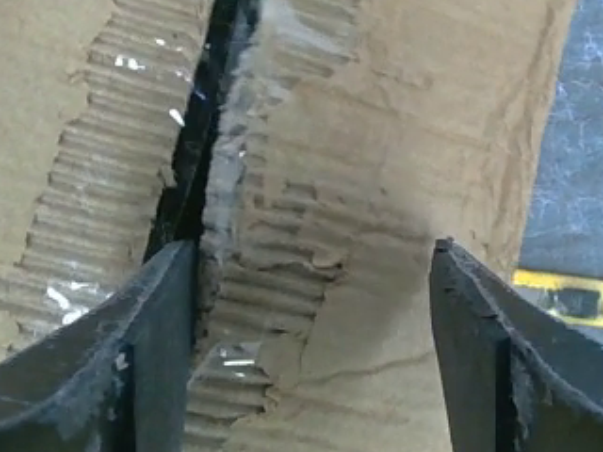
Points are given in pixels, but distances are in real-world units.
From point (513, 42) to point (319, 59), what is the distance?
46mm

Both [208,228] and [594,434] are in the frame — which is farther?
[208,228]

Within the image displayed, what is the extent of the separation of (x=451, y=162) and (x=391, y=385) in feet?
0.159

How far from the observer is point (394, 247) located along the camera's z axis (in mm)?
155

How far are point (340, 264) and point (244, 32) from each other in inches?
2.02

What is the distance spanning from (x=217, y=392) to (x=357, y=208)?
46 mm

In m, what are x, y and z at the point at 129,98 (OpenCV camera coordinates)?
(-0.034, -0.025, 0.145)

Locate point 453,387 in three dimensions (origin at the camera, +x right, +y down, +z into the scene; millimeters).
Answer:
(27, 29, 133)

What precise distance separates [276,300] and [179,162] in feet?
0.110

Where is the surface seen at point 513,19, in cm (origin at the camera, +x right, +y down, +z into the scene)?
(4.8, -4.7, 16.2)

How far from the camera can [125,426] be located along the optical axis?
0.098m

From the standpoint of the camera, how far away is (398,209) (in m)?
0.155

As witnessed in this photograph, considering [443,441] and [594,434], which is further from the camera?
[443,441]

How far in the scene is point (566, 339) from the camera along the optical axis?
0.313 feet

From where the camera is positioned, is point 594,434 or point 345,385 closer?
point 594,434

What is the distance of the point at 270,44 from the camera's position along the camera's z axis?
0.149m

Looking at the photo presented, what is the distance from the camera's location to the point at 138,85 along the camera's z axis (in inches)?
5.70

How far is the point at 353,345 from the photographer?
0.154 meters

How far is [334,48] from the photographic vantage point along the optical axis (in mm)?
152

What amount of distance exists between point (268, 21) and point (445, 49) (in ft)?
0.129

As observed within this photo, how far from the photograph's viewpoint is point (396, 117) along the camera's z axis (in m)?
0.155
